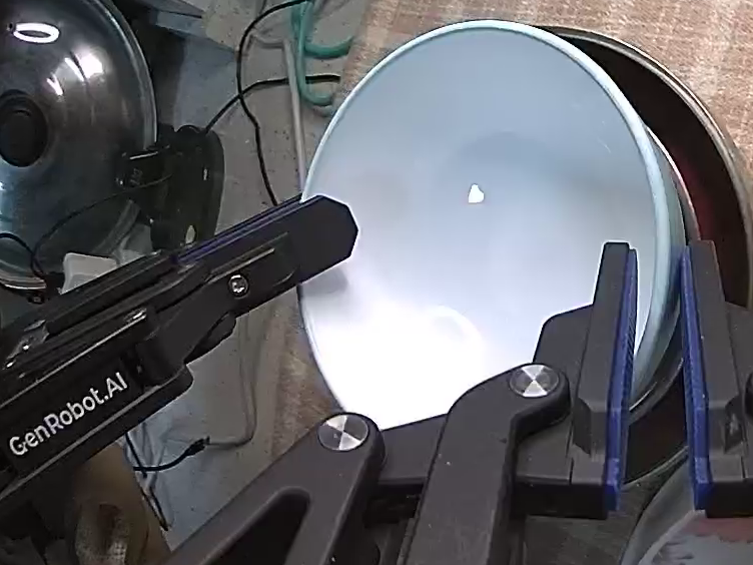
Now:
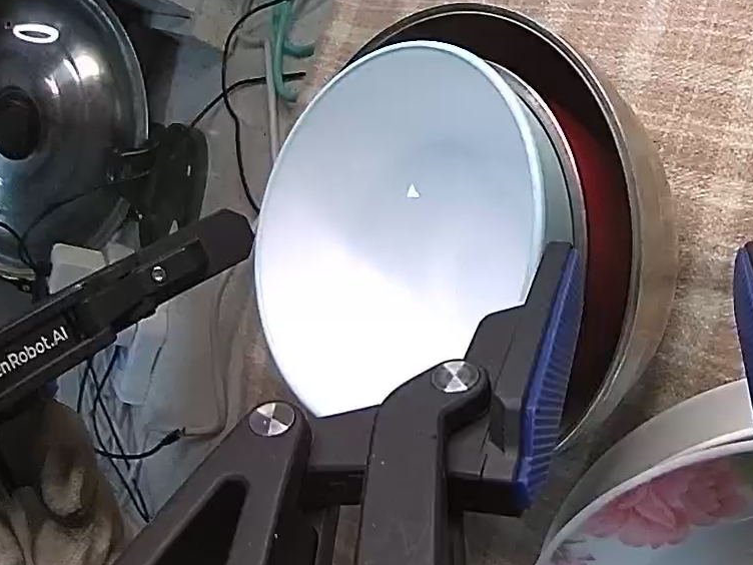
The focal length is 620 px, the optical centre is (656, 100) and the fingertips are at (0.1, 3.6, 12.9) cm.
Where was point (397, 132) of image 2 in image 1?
[461, 125]
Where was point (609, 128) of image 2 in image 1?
[707, 133]
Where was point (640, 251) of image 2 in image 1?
out of view
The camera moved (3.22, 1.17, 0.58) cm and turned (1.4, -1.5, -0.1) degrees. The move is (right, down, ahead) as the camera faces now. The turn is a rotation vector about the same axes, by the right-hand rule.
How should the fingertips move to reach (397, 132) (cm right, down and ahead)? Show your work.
Match in image 1: (461, 125)
Lens distortion: too large to triangulate
Depth by eye ≈ 17.5 cm
Right of the camera ≈ -7.8 cm
Down from the camera ≈ 1.0 cm
Offset = (right, down, depth) - fingertips = (-7.8, 1.0, 17.5) - (0.1, 3.6, 12.9) = (-7.9, -2.6, 4.6) cm
Would closing now pinch that exact spot? no
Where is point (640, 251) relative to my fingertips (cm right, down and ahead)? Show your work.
Match in image 1: out of view, so can't triangulate
Depth by eye ≈ 14.0 cm
Right of the camera = (x - centre x) · depth / focal length = (640 - 656) · 14.0 / 620 = -0.4 cm
Down from the camera = (y - centre y) · depth / focal length = (251 - 100) · 14.0 / 620 = 3.4 cm
Offset = (right, down, depth) - fingertips = (-0.4, 3.4, 14.0) - (0.1, 3.6, 12.9) = (-0.5, -0.2, 1.1) cm
Would closing now pinch that exact spot? maybe
